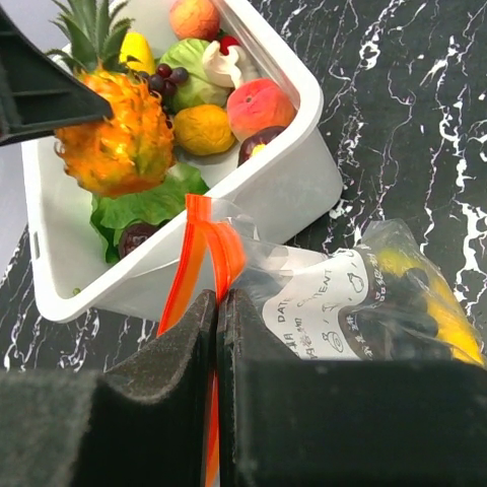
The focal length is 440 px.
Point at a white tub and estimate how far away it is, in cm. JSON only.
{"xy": [283, 187], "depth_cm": 37.7}
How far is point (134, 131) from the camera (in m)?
0.350
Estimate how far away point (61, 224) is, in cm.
48.3
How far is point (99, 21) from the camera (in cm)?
35.9
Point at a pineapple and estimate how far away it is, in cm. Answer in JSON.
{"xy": [113, 151], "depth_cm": 34.5}
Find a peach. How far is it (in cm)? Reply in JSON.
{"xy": [191, 29], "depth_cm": 57.9}
